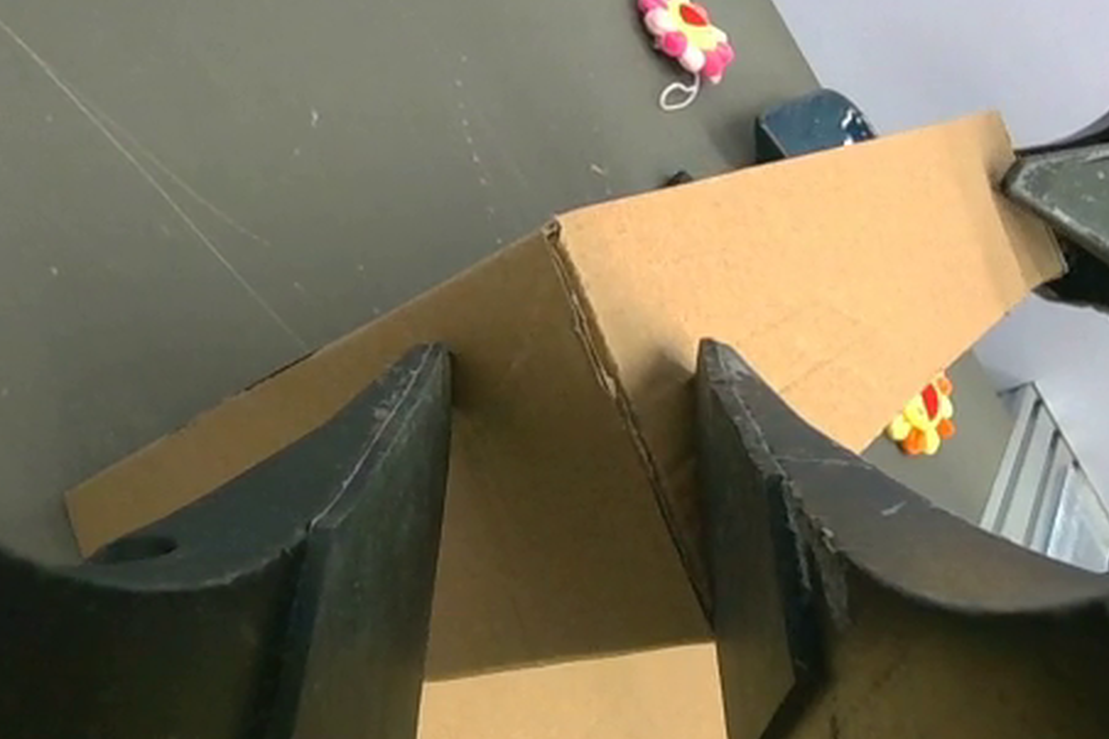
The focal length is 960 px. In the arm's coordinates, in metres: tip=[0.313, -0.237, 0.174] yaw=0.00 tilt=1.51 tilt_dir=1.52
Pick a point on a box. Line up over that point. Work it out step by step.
Box: at (852, 268)
Going straight down, the gripper lands at: (568, 368)
Error right in the picture: about 0.071 m
Error up in the picture: about 0.045 m
Picture right, in the arm's axes = (cos(yaw), sin(yaw)) = (cos(0.00), sin(0.00)) = (1.000, 0.000)
Picture up, in the arm's axes = (-sin(yaw), cos(yaw)) = (0.000, 1.000)
Move = error right * picture right + error up * picture up = 0.071 * (1.000, 0.000) + 0.045 * (0.000, 1.000) = (0.071, 0.045) m
Target = tip + move = (0.313, -0.237) + (0.071, 0.045) = (0.384, -0.192) m
Length of the move = sqrt(0.071^2 + 0.045^2) = 0.084 m
Lined up to begin with (within 0.02 m)? 0.084 >= 0.02, so no
